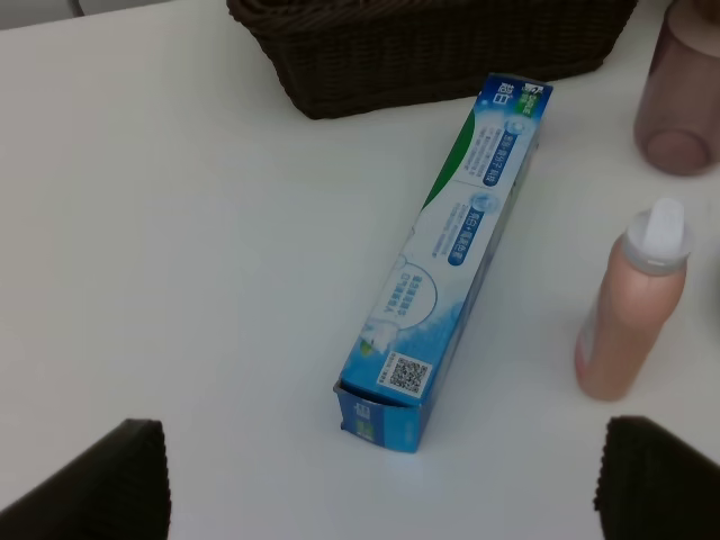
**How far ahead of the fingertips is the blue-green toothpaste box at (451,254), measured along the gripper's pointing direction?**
22.6 cm.

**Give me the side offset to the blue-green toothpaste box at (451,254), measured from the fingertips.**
Right: 4.2 cm.

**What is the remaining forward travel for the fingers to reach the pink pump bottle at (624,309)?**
16.8 cm.

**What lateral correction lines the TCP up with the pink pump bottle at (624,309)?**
Right: 11.0 cm.

